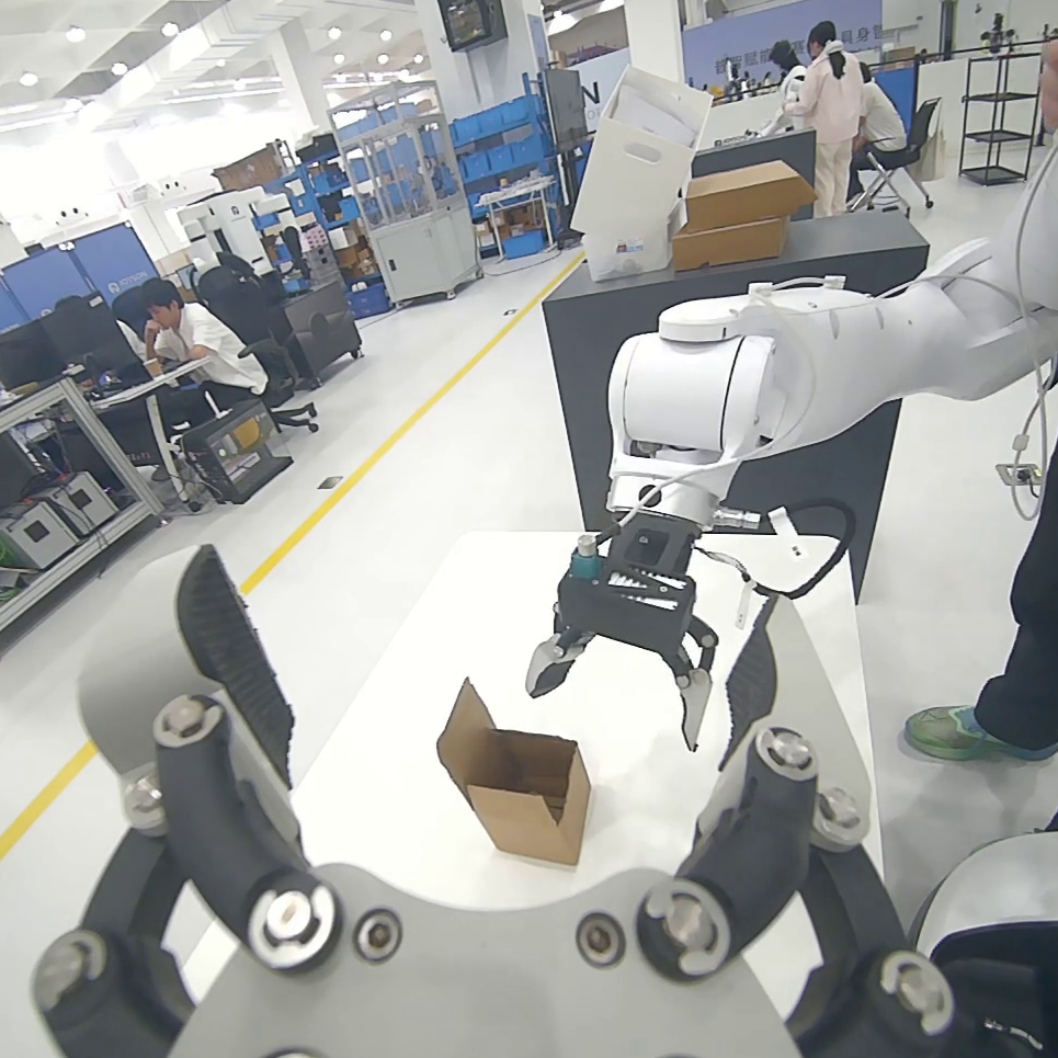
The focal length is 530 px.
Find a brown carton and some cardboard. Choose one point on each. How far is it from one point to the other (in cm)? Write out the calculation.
Brown carton: at (748, 240), depth: about 101.5 cm
Cardboard: at (533, 823), depth: about 45.7 cm
Difference across the image: about 100.4 cm
Depth difference = 101.5 - 45.7 = 55.8 cm
Straight-line distance = sqrt(difference across the image^2 + depth difference^2) = sqrt(100.4^2 + 55.8^2) = 114.9 cm
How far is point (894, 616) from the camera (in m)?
1.383
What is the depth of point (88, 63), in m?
5.380
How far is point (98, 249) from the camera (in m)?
5.908
